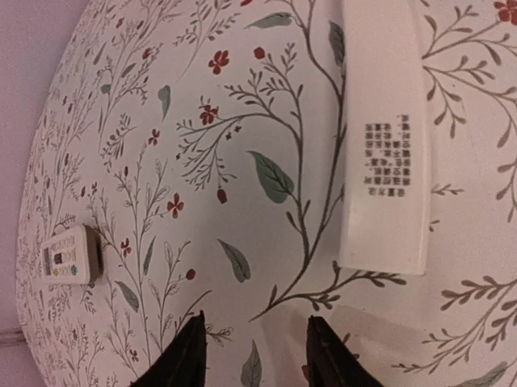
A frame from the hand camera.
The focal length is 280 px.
how far from the white remote @ (69, 254) are the gripper tips right now
Give it in cm. Number only.
19.0

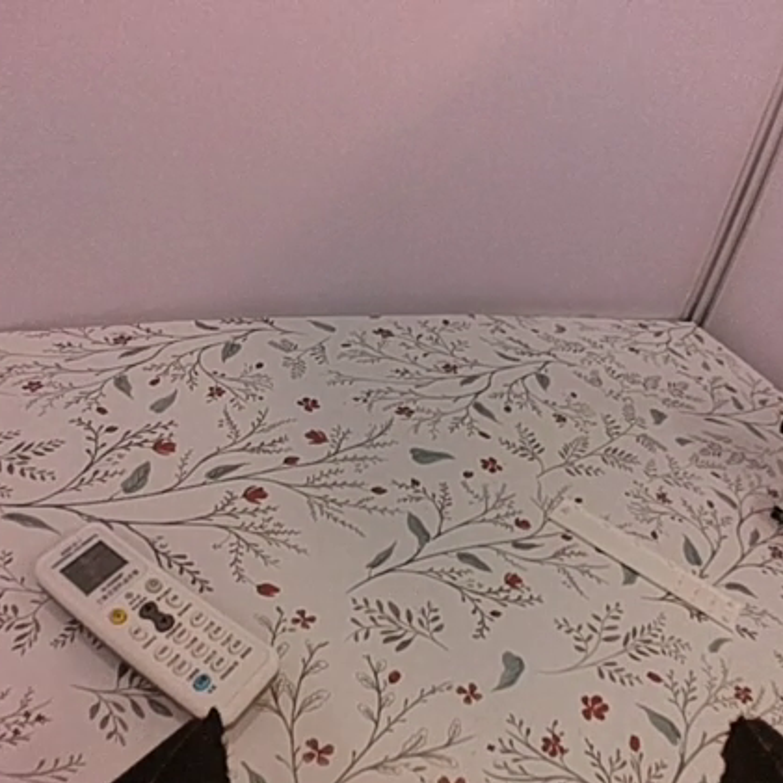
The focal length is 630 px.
how far from the long white strip @ (612, 540) are the gripper tips right now
Give it in cm. Number only.
34.7

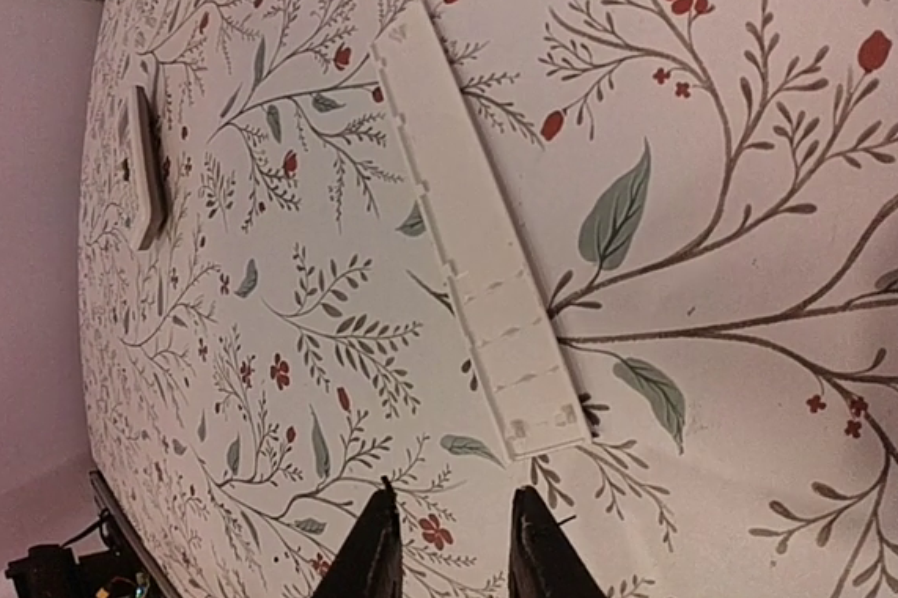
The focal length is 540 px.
how far from the long white strip @ (515, 351) are the gripper tips right now
Give it in cm. Number only.
5.9

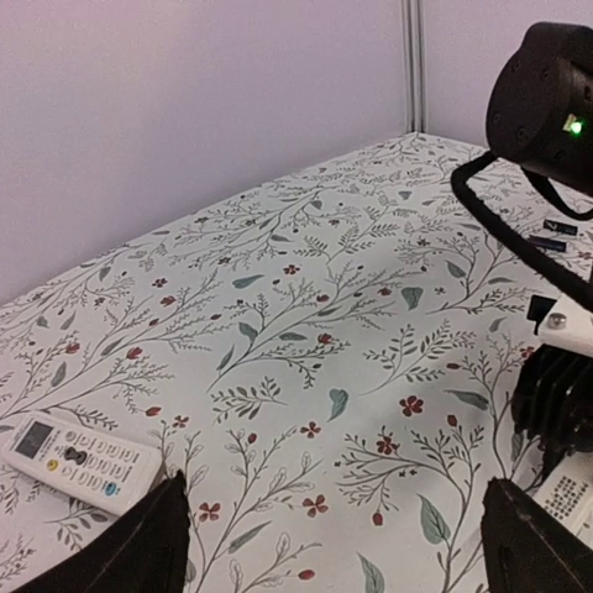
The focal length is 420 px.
how far from the long white plastic remote control @ (109, 472) are the gripper tips right now
Give it in cm. Number only.
19.0

